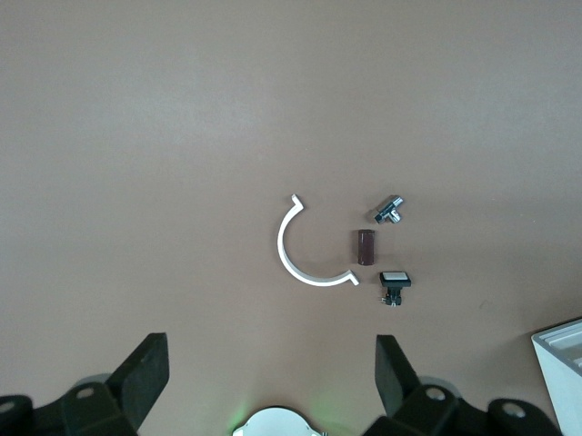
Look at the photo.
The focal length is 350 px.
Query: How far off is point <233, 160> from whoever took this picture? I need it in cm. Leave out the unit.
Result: 63.0
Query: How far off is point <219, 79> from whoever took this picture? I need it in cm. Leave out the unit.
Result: 60.3
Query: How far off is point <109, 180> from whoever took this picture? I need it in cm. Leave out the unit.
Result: 64.7
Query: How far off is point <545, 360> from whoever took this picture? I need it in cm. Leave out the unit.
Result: 62.9
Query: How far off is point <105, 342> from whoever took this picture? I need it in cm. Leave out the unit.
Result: 71.5
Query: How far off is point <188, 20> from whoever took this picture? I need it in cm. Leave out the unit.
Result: 58.6
